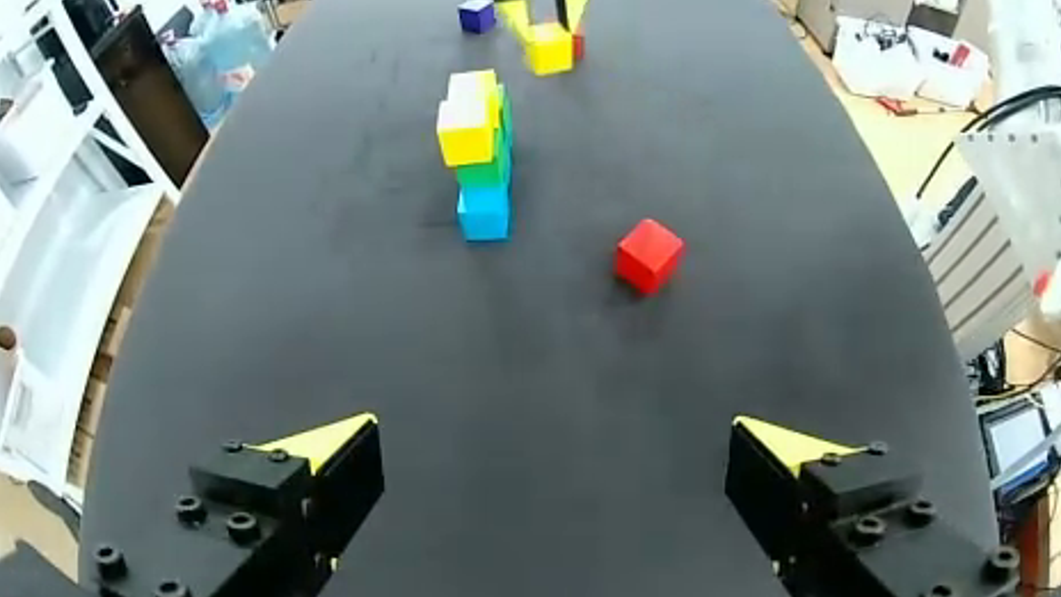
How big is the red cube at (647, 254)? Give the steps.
Physical span ≈ 4.2 cm
Endpoints: (627, 280), (669, 228)
Span in pixels = sqrt((669 - 627)^2 + (280 - 228)^2) = 67 px
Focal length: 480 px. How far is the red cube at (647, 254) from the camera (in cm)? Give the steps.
Distance from the camera = focal length * physical span / span in pixels = 480 * 4.2 / 67 = 30.1 cm
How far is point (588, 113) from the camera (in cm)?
41.5
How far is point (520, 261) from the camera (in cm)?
32.6
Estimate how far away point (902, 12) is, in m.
1.558
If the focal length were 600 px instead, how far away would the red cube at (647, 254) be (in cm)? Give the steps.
Distance from the camera = focal length * physical span / span in pixels = 600 * 4.2 / 67 = 37.6 cm
